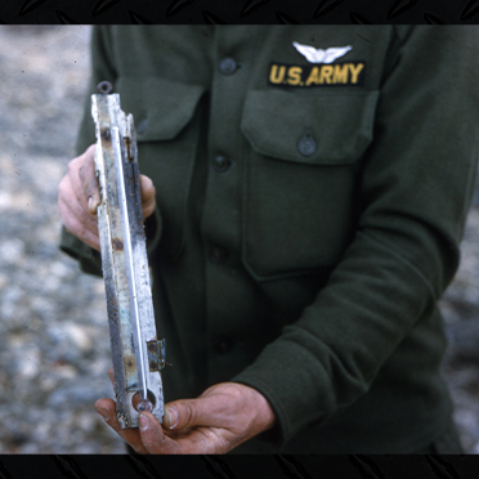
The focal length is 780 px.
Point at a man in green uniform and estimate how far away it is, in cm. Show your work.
Pixel: (295, 227)
Opposite edges: (287, 30), (307, 451)
Span in pixels = √((307 − 287)² + (451 − 30)²) = 421 px
True span ≈ 47.0 cm
Depth = focal length × true span ÷ span in pixels = 780 × 47.0 ÷ 421 = 87.1 cm
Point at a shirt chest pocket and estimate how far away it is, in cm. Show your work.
Pixel: (301, 178)
Opposite edges: (281, 277), (318, 94)
Span in pixels = √((318 − 281)² + (277 − 94)²) = 187 px
True span ≈ 20.8 cm
Depth = focal length × true span ÷ span in pixels = 780 × 20.8 ÷ 187 = 86.8 cm
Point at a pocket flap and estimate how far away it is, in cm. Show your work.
Pixel: (309, 125)
Opposite edges: (241, 122), (372, 128)
Span in pixels = √((372 − 241)² + (128 − 122)²) = 131 px
True span ≈ 14.6 cm
Depth = focal length × true span ÷ span in pixels = 780 × 14.6 ÷ 131 = 86.9 cm
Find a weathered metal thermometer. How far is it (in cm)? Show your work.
Pixel: (125, 265)
Opposite edges: (104, 83), (135, 425)
Span in pixels = √((135 − 104)² + (425 − 83)²) = 343 px
True span ≈ 30.3 cm
Depth = focal length × true span ÷ span in pixels = 780 × 30.3 ÷ 343 = 68.9 cm
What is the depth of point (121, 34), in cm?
95.0
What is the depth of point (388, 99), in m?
0.841
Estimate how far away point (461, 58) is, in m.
0.811
